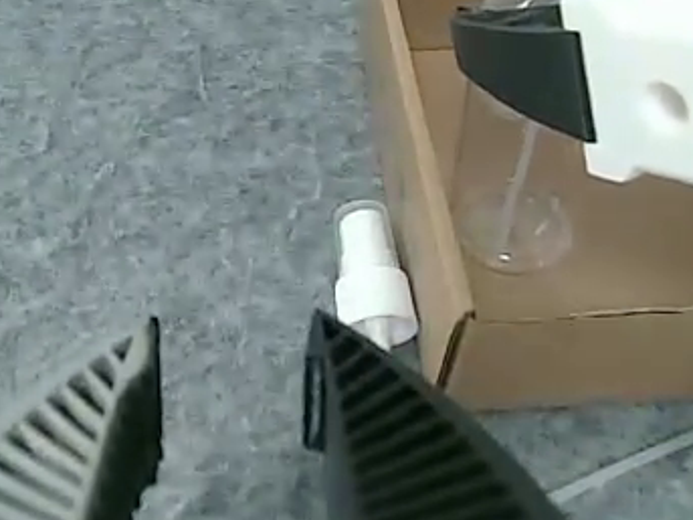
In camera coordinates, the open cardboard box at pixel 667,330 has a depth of 23.8cm.
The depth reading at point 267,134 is 33.1cm.
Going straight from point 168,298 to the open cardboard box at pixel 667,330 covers 14.4cm.
